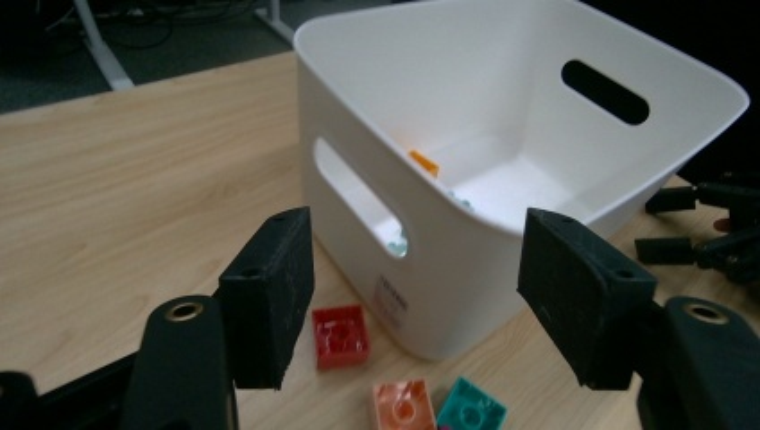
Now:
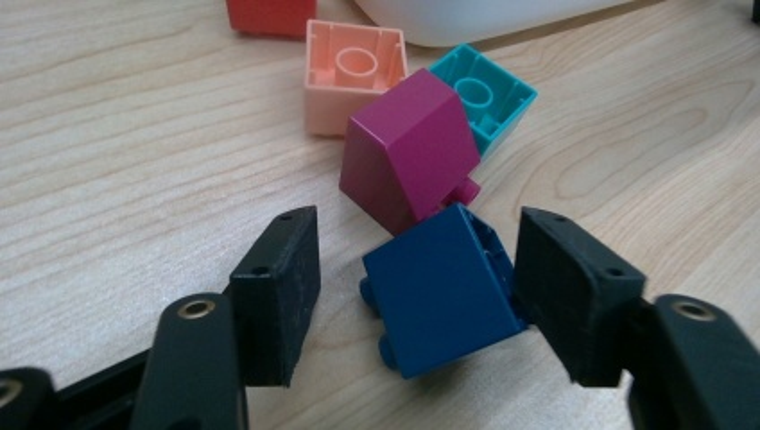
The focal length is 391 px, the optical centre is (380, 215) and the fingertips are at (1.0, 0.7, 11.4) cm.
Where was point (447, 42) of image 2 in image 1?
[447, 357]
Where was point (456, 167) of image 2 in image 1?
out of view
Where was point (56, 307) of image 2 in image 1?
out of view
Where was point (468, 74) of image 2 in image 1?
[463, 395]
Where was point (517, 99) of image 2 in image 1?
[496, 416]
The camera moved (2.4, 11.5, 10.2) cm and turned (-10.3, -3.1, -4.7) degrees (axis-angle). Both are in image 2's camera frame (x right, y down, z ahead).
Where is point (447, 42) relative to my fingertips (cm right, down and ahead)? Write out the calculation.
In image 1: (447, 357)
Lens distortion: small
With the camera's turn undone = (447, 357) rotated by (10.3, 3.1, 4.7) degrees = (457, 288)
Shift in y = 288 - 42 = 246 px
Pixels from centre = 288 - 215 = 73 px
Depth = (focal length * move down - pixels from centre * move ahead) / shift = (391 * 11.5 - 73 * 10.2) / 246 = (4496.5 - 744.6) / 246 = 3751.9 / 246 = 15.3 cm
Right of the camera = (x - centre x) * depth / focal length = (447 - 380) * 15.3 / 391 = 2.6 cm
Down from the camera = (y - centre y) * depth / focal length = (42 - 215) * 15.3 / 391 = -6.8 cm
From the fingertips = (right, down, depth) - fingertips = (2.6, -6.8, 15.3) - (1.0, 0.7, 11.4) = (1.6, -7.5, 3.9) cm
Would closing now pinch that exact spot? no
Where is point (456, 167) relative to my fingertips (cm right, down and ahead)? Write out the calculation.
In image 1: out of view, so can't triangulate
Estimated depth ≈ 11.2 cm
Right of the camera = (x - centre x) * depth / focal length = (456 - 380) * 11.2 / 391 = 2.2 cm
Down from the camera = (y - centre y) * depth / focal length = (167 - 215) * 11.2 / 391 = -1.4 cm
From the fingertips = (right, down, depth) - fingertips = (2.2, -1.4, 11.2) - (1.0, 0.7, 11.4) = (1.2, -2.1, -0.2) cm
Would closing now pinch that exact spot? no
